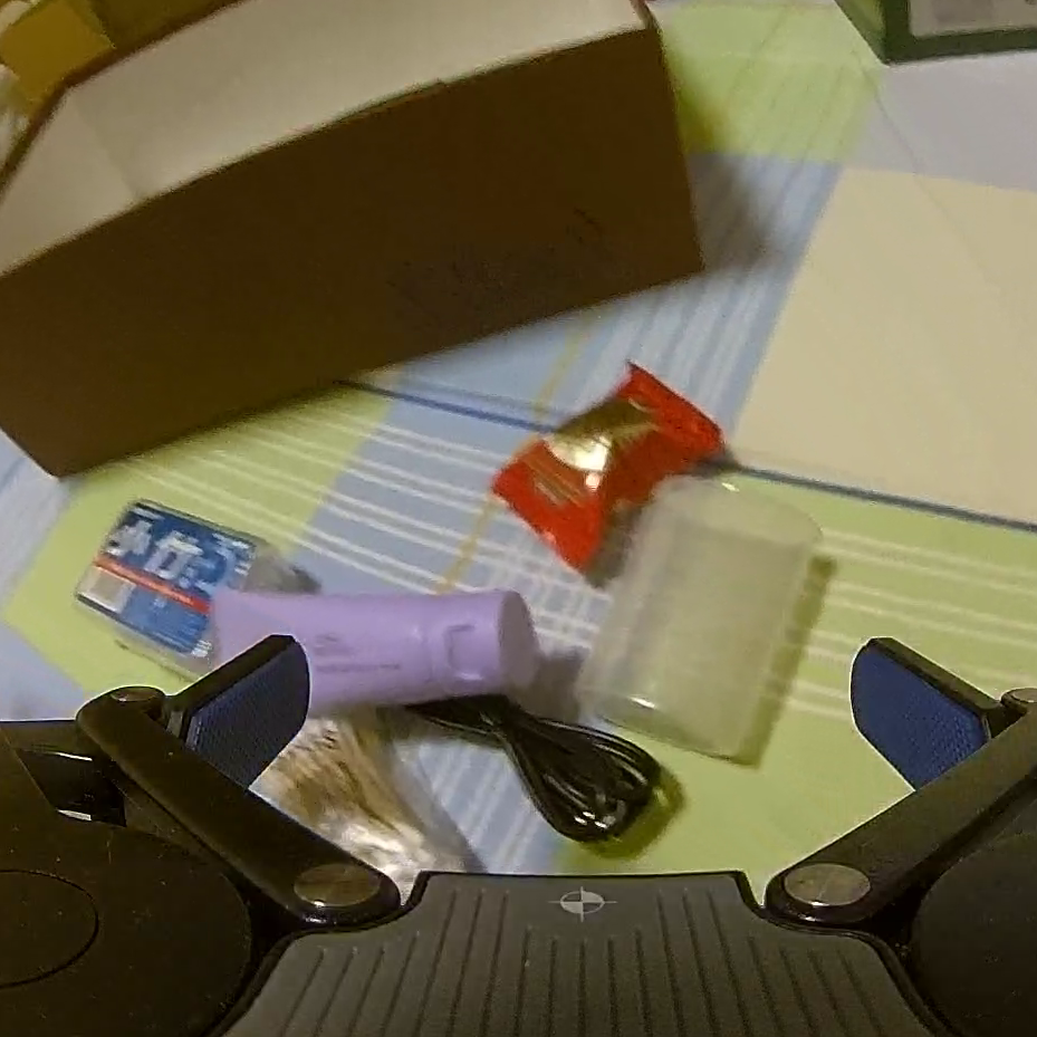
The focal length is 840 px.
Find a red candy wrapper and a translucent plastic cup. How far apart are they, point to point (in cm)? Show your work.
Red candy wrapper: at (592, 470), depth ≈ 27.0 cm
Translucent plastic cup: at (697, 621), depth ≈ 24.0 cm
Difference across the image ≈ 5.3 cm
Depth difference = 27.0 - 24.0 = 3.0 cm
Straight-line distance = √(difference across the image² + depth difference²) = √(5.3² + 3.0²) = 6.1 cm
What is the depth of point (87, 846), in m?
0.06
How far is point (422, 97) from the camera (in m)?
0.26
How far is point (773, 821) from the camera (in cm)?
21.3
